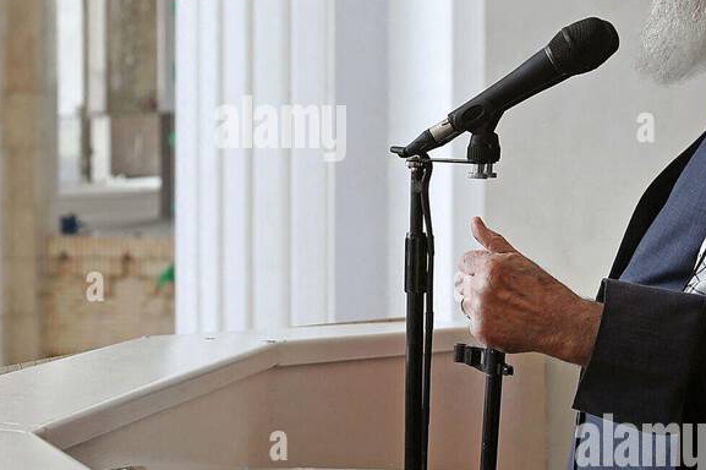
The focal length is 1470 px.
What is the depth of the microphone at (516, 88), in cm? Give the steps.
Edges: (405, 159), (610, 22)
Actual span across the view ≈ 23.4 cm
Apparent span = √((610 − 405)² + (159 − 22)²) = 247 px
Distance from the camera = focal length × actual span ÷ apparent span = 1470 × 23.4 ÷ 247 = 139.3 cm
